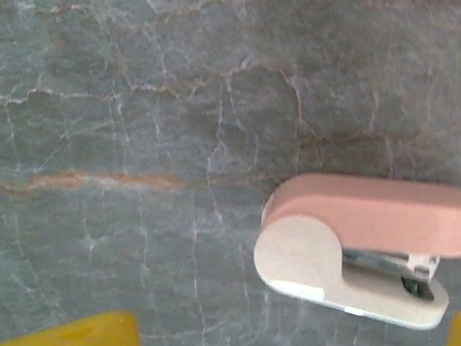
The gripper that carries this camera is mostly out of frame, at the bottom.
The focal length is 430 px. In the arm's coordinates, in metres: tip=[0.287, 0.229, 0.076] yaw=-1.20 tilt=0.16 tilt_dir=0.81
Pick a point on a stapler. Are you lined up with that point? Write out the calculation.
Stapler: at (369, 246)
Going straight down, the gripper lands at: (301, 257)
Offset right in the image ≈ 0.020 m
Offset up in the image ≈ 0.002 m
Image right, in the arm's axes = (cos(yaw), sin(yaw)) = (cos(-1.20), sin(-1.20)) = (0.362, -0.932)
Image up, in the arm's axes = (-sin(yaw), cos(yaw)) = (0.932, 0.362)
Move = offset right × image right + offset up × image up = 0.020 × (0.362, -0.932) + 0.002 × (0.932, 0.362) = (0.009, -0.018) m
Target = tip + move = (0.287, 0.229) + (0.009, -0.018) = (0.296, 0.211) m
Length of the move = √(0.009² + (-0.018)²) = 0.02012 m
Lined up (within 0.02 m)? 0.02012 ≥ 0.02, so no
